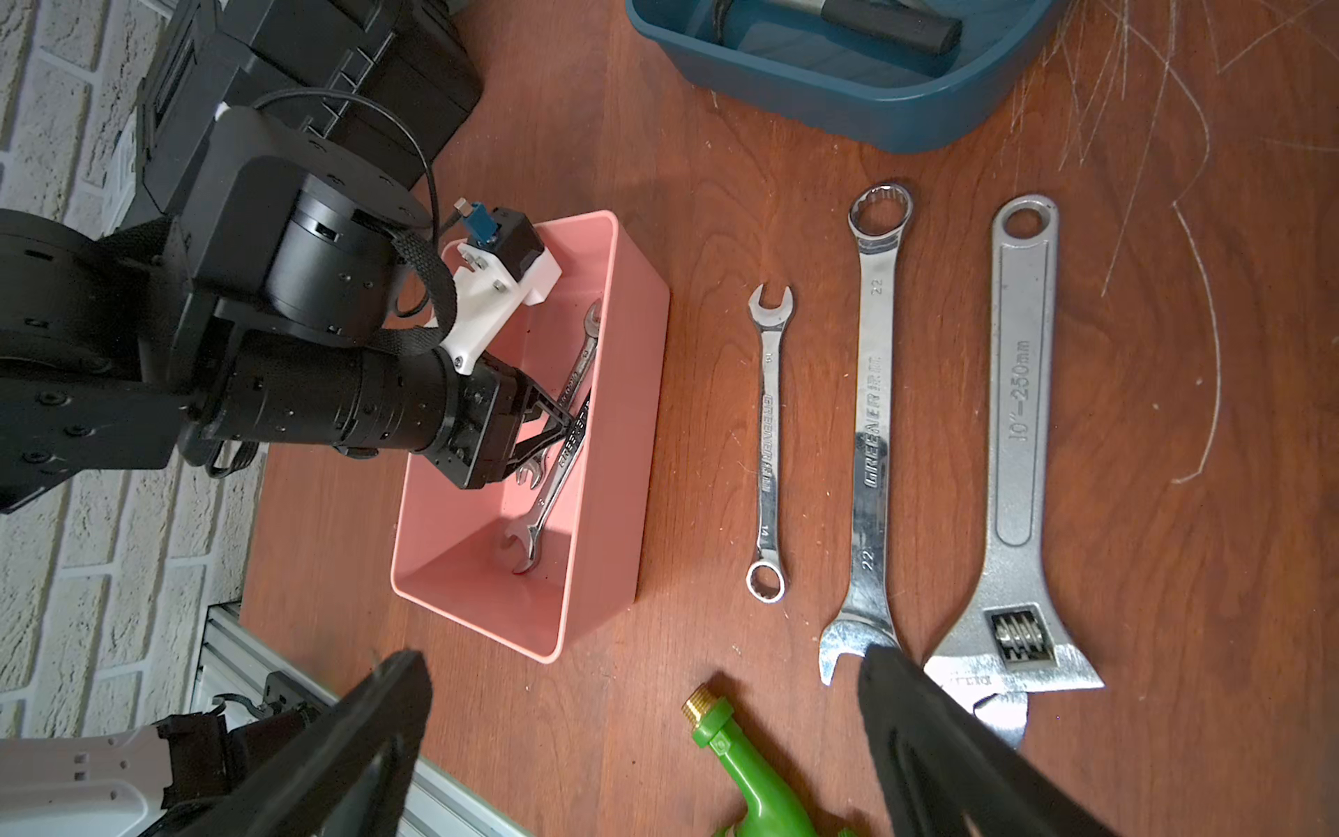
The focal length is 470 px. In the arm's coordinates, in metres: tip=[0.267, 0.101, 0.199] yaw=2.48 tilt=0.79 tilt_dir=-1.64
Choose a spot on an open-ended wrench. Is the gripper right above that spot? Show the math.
Open-ended wrench: at (862, 626)
Where the gripper would land: (826, 567)
Offset right in the image ≈ 0.017 m
Offset up in the image ≈ -0.025 m
Image right, in the arm's axes = (cos(yaw), sin(yaw)) = (cos(2.48), sin(2.48)) = (-0.789, 0.614)
Image up, in the arm's axes = (-sin(yaw), cos(yaw)) = (-0.614, -0.789)
Move = offset right * image right + offset up * image up = 0.017 * (-0.789, 0.614) + (-0.025) * (-0.614, -0.789) = (0.002, 0.030) m
Target = tip + move = (0.267, 0.101) + (0.002, 0.030) = (0.269, 0.131) m
Distance to move = sqrt(0.002^2 + 0.030^2) = 0.030 m
Lined up (within 0.02 m)? 0.030 >= 0.02, so no
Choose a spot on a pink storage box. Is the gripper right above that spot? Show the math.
Pink storage box: at (453, 562)
Where the gripper would land: (826, 567)
Offset right in the image ≈ -0.255 m
Offset up in the image ≈ -0.010 m
Image right, in the arm's axes = (cos(yaw), sin(yaw)) = (cos(2.48), sin(2.48)) = (-0.789, 0.614)
Image up, in the arm's axes = (-sin(yaw), cos(yaw)) = (-0.614, -0.789)
Move = offset right * image right + offset up * image up = -0.255 * (-0.789, 0.614) + (-0.010) * (-0.614, -0.789) = (0.207, -0.149) m
Target = tip + move = (0.267, 0.101) + (0.207, -0.149) = (0.474, -0.048) m
Distance to move = sqrt(0.207^2 + (-0.149)^2) = 0.255 m
Lined up (within 0.02 m)? 0.255 >= 0.02, so no
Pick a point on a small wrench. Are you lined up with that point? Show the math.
Small wrench: at (769, 318)
Where the gripper would land: (826, 567)
Offset right in the image ≈ -0.026 m
Offset up in the image ≈ 0.138 m
Image right, in the arm's axes = (cos(yaw), sin(yaw)) = (cos(2.48), sin(2.48)) = (-0.789, 0.614)
Image up, in the arm's axes = (-sin(yaw), cos(yaw)) = (-0.614, -0.789)
Move = offset right * image right + offset up * image up = -0.026 * (-0.789, 0.614) + 0.138 * (-0.614, -0.789) = (-0.064, -0.125) m
Target = tip + move = (0.267, 0.101) + (-0.064, -0.125) = (0.203, -0.024) m
Distance to move = sqrt((-0.064)^2 + (-0.125)^2) = 0.140 m
Lined up (within 0.02 m)? 0.140 >= 0.02, so no
